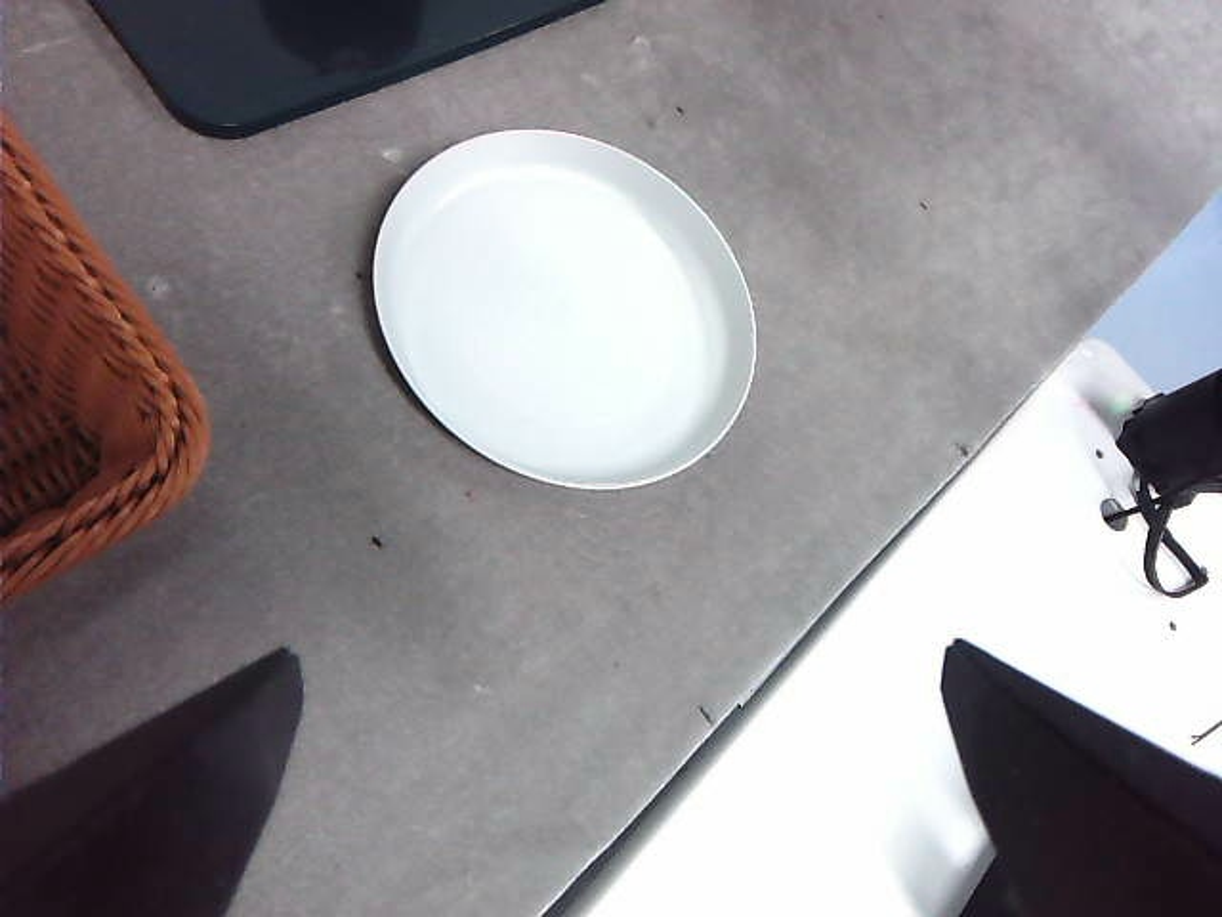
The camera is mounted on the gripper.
<question>what is distance between the brown wicker basket seen at 104,421 and the white-looking plate seen at 566,316</question>
<answer>7.9 in</answer>
<question>I'm curious how wide the white-looking plate seen at 566,316 is.</question>
<answer>7.5 in</answer>
<question>Depth reading at the white-looking plate seen at 566,316?</question>
<answer>16.6 in</answer>
